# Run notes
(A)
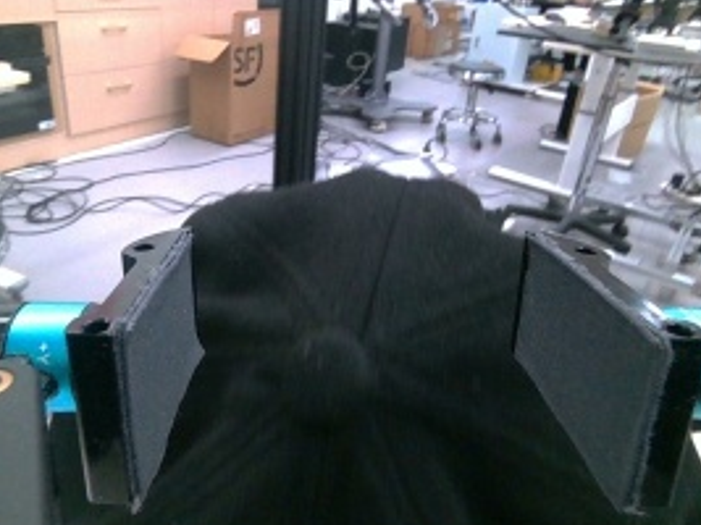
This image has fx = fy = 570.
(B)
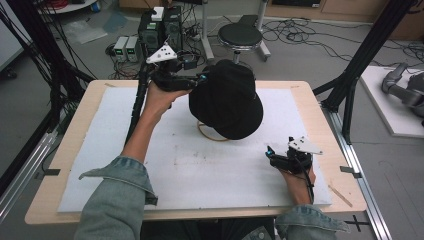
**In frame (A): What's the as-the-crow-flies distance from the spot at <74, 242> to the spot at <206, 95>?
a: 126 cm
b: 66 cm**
a

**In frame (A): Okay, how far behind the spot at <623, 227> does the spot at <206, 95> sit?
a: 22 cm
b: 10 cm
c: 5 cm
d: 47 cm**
d

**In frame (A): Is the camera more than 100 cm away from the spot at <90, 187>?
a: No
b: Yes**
b

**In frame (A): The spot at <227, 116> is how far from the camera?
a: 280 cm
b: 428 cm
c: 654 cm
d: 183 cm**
a

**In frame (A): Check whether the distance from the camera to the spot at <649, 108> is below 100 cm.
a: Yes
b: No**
b

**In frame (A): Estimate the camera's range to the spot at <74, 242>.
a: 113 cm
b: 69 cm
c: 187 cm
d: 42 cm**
c

